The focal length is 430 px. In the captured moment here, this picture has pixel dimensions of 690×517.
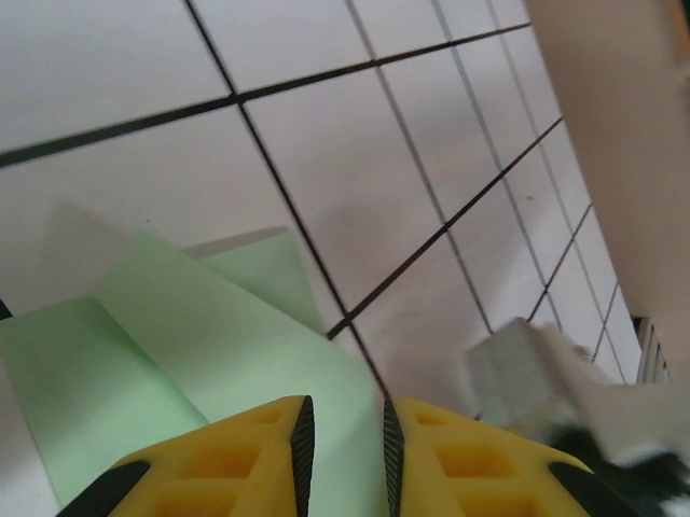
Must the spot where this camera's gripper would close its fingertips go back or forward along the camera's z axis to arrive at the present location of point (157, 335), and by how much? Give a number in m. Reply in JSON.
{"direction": "forward", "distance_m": 0.036}

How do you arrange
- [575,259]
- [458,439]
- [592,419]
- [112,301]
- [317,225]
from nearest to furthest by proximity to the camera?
[458,439] → [592,419] → [112,301] → [317,225] → [575,259]

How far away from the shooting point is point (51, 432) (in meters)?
0.107

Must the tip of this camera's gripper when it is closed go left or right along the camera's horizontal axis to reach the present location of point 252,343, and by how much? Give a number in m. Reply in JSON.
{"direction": "left", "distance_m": 0.033}

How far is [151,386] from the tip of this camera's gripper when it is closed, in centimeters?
6.6

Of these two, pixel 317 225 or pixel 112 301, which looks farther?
pixel 317 225

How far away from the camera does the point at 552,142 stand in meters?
0.413

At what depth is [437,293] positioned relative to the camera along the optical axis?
0.772 feet

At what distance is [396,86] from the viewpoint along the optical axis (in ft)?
0.790

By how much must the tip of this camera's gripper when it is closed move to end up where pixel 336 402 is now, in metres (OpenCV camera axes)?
(-0.004, 0.023, 0.080)

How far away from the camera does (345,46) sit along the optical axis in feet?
0.709

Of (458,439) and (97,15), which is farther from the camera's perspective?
(97,15)

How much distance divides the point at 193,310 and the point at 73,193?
1.92 inches

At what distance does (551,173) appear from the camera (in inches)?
15.57

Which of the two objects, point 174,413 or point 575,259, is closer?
point 174,413

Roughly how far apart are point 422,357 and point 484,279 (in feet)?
0.281

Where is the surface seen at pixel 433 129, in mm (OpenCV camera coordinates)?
(56, -81, 262)

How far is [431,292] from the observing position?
9.11 inches

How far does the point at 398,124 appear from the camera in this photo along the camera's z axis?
237mm

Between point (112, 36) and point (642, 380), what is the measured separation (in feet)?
1.944

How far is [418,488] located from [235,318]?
101mm

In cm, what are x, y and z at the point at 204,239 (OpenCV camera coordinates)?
(-4.7, -0.7, 14.5)

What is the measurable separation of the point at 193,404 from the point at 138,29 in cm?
12.5

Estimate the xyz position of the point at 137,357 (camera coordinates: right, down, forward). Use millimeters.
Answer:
(-60, 28, 124)

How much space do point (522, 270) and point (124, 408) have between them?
0.279 m

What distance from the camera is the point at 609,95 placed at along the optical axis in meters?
0.483

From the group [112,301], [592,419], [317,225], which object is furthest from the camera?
[317,225]
